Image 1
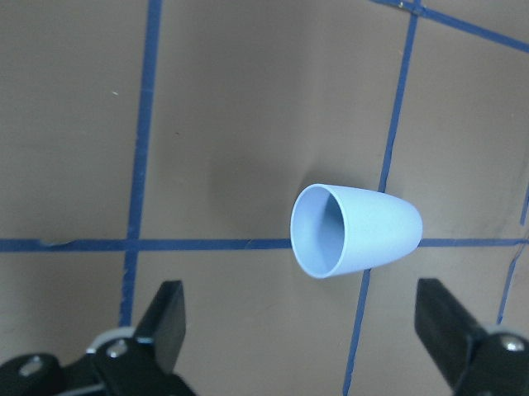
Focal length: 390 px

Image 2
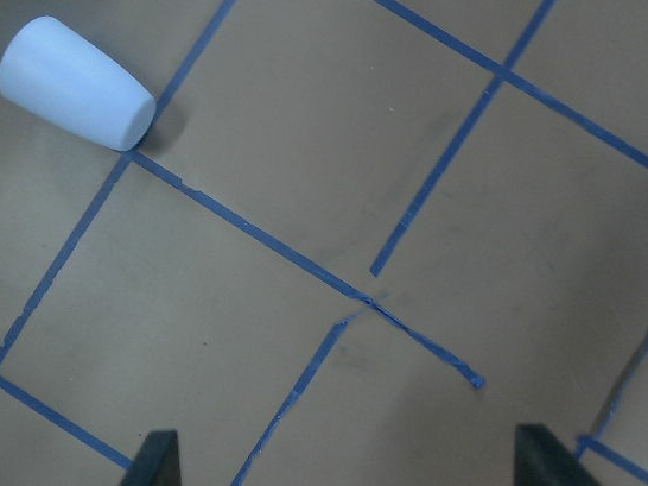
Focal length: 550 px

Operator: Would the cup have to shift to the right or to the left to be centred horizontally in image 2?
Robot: right
